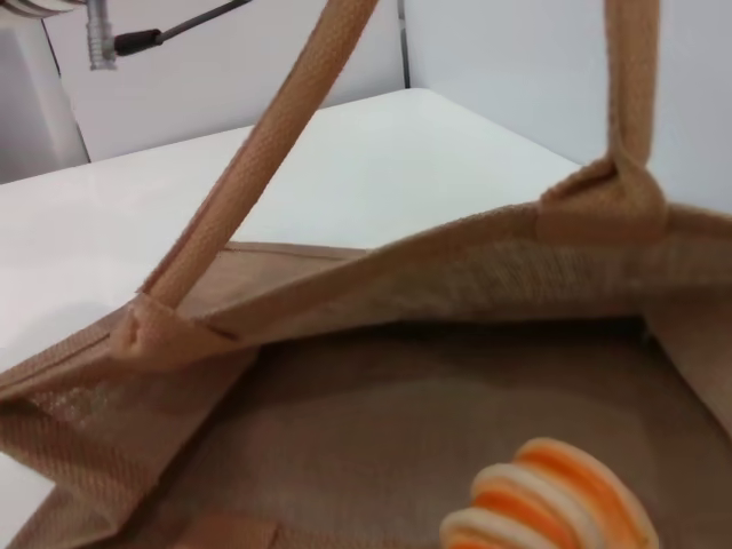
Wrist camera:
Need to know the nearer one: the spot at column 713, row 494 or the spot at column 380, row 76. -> It's the spot at column 713, row 494.
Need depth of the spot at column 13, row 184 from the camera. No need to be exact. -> I'd estimate 72 centimeters.
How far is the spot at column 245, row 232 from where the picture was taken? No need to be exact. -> Maybe 56 centimeters.
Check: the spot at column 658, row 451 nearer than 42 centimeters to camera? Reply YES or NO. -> YES
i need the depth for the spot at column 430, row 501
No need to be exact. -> 31 centimeters, roughly.
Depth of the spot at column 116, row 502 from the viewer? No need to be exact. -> About 29 centimeters from the camera.
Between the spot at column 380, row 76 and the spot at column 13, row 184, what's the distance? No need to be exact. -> ~43 centimeters
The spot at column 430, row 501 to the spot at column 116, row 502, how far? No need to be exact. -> Close to 13 centimeters.
